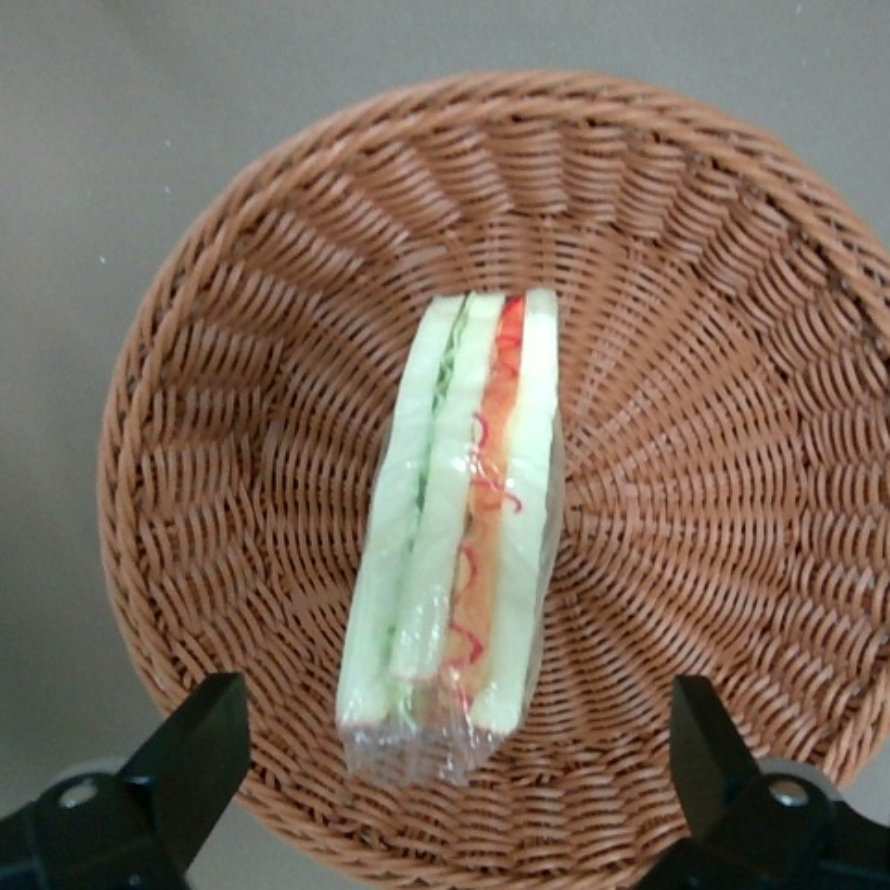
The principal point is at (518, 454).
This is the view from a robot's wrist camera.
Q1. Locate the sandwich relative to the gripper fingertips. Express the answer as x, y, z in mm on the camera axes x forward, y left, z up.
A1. (25, 4, 33)

